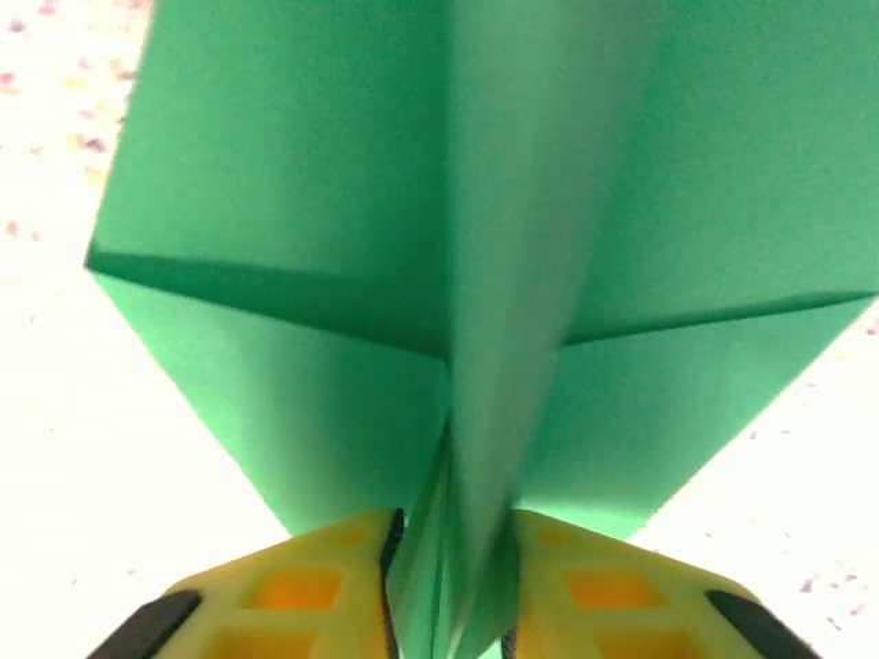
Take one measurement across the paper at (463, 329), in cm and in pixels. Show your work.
True size ≈ 11.4 cm
Edge pixels: (135, 329), (839, 329)
Size in pixels = 839 - 135 = 704 px
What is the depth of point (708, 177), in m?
0.079
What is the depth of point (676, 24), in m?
0.072
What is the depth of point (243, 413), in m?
0.089
